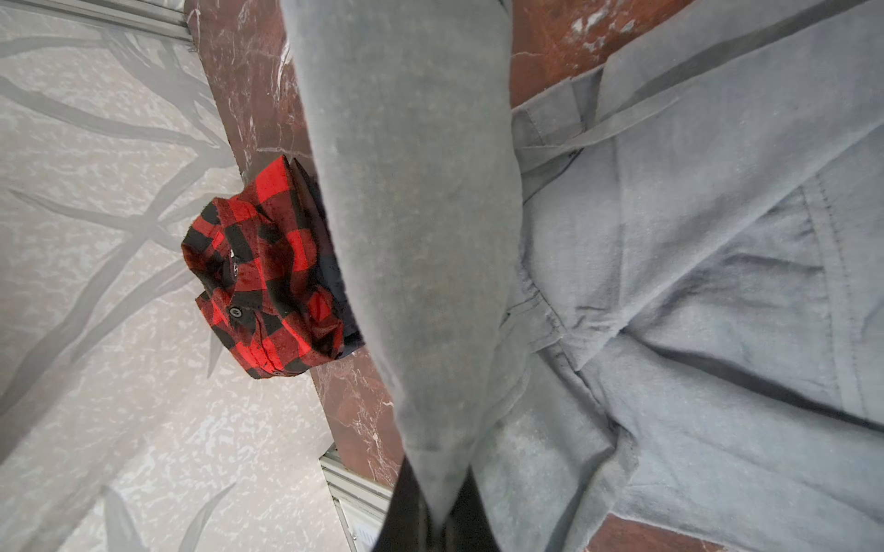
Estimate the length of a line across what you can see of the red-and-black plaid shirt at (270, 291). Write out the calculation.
Physical size: about 19.8 cm
Endpoints: (242, 192), (295, 375)
Size in pixels = sqrt((295 - 242)^2 + (375 - 192)^2) = 191 px
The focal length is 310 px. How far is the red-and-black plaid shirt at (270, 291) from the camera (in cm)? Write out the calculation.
Depth = focal length * physical size / size in pixels = 310 * 19.8 / 191 = 32.1 cm
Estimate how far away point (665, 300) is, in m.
0.160
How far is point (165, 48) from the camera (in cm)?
50.0
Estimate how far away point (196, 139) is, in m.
0.513
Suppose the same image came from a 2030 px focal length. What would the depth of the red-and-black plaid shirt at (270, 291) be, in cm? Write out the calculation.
Depth = focal length * physical size / size in pixels = 2030 * 19.8 / 191 = 210.4 cm
